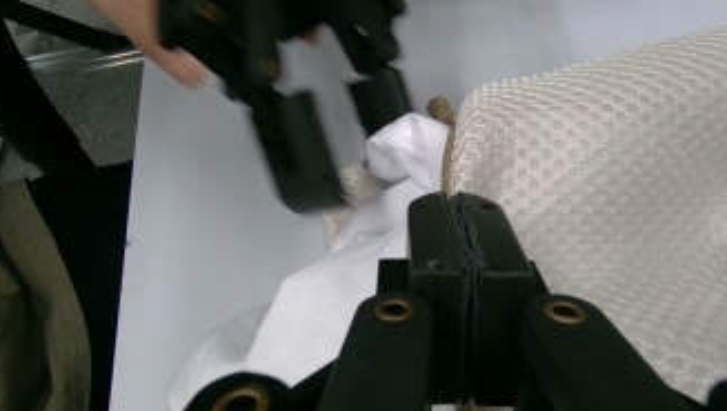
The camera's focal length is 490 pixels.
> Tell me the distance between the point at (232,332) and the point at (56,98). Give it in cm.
130.3
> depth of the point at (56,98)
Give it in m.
1.269
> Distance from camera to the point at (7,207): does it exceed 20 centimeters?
Yes.
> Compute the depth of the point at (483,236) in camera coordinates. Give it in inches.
3.6
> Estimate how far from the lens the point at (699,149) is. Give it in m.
0.191
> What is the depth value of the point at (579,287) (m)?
0.184
